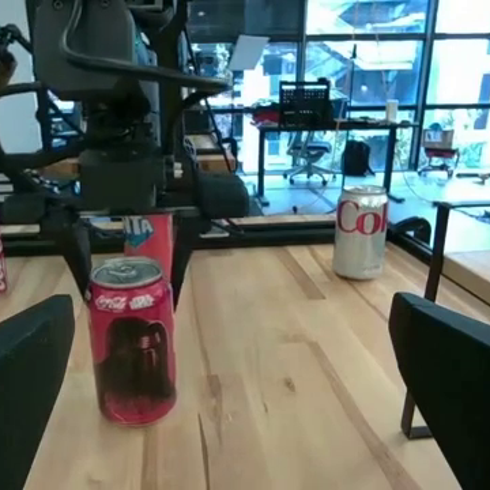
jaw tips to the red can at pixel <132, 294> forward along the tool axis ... 19.2 cm
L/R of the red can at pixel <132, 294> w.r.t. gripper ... left
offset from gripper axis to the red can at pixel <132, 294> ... left by 6.2 cm; down by 9.3 cm
